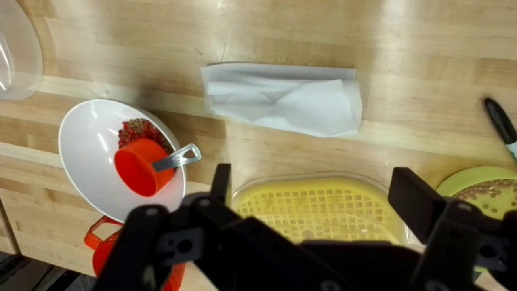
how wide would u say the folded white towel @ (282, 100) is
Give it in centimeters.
Just about 7.4 cm.
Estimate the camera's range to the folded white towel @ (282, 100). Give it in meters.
The depth is 0.330 m.
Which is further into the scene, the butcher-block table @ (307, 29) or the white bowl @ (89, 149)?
The white bowl lies farther out.
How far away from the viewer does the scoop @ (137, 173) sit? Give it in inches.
Approximately 16.3 in.
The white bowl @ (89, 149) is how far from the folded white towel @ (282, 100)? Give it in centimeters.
Straight line: 27.1 cm.
